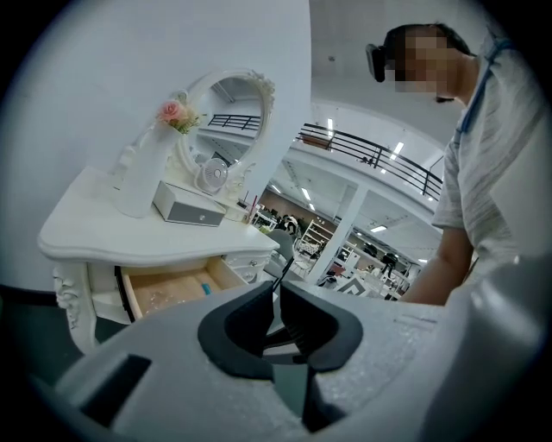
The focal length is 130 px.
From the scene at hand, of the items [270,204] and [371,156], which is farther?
[270,204]

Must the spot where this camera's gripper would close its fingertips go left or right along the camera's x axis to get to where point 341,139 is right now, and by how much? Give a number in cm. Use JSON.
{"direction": "right", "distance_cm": 174.2}

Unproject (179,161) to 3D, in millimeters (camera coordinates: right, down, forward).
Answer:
(-432, -246, 480)

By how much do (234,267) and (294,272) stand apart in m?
2.847

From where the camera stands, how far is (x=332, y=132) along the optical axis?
309.1 centimetres

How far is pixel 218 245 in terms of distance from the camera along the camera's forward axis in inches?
15.75

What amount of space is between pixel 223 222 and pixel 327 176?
317.6 cm

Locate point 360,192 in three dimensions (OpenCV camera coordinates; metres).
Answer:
(1.807, -0.530, 2.483)

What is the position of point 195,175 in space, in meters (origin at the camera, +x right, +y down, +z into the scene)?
(-0.384, -0.195, 0.544)

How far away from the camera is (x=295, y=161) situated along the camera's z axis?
10.880 feet

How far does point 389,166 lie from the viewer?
246.4cm

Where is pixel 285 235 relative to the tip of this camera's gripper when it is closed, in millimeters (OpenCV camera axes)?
(112, 180, 1524)

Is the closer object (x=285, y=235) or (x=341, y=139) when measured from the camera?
(x=285, y=235)

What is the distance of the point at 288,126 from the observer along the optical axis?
97.9 centimetres

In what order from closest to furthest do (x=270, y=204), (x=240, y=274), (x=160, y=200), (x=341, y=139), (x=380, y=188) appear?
(x=160, y=200)
(x=240, y=274)
(x=380, y=188)
(x=341, y=139)
(x=270, y=204)

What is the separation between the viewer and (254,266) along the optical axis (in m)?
0.695

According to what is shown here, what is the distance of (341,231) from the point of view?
2533mm

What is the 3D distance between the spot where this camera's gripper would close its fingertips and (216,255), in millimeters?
341

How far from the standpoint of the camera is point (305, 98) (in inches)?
37.34

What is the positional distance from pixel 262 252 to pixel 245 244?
0.539ft

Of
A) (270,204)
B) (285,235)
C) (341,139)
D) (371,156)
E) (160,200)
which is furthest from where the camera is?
(270,204)

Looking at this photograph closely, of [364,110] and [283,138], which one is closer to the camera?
[283,138]

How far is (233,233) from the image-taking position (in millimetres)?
595

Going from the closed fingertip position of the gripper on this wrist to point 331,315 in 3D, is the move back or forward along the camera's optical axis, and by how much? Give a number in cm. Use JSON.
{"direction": "back", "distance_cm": 5.9}

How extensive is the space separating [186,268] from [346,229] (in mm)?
2753

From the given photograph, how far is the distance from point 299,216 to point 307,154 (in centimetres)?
287.1

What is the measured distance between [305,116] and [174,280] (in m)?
1.587
